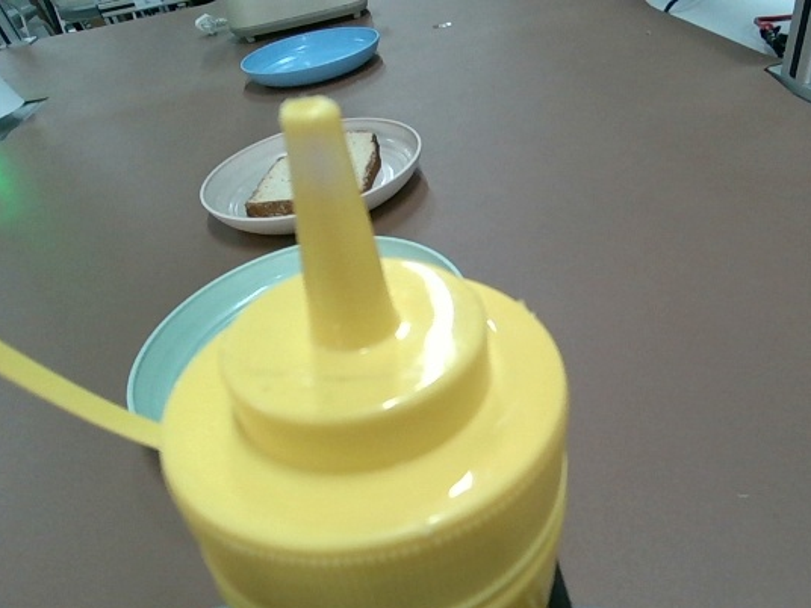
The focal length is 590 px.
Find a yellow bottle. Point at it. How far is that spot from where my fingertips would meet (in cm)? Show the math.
Where the fingertips would meet: pixel (432, 578), depth ~ 16.4 cm
Yellow bottle: pixel (365, 437), depth ~ 7.1 cm
Ahead = object depth - fingertip depth = 7.1 - 16.4 = -9.3 cm
Right of the fingertips ~ -0.2 cm
Down from the fingertips ~ -5.1 cm
Distance = sqrt(ahead**2 + right**2 + down**2) = sqrt((-9.3)**2 + (-0.2)**2 + (-5.1)**2) = 10.6 cm
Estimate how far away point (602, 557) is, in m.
0.24
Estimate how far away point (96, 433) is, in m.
0.34
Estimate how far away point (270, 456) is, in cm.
7.5
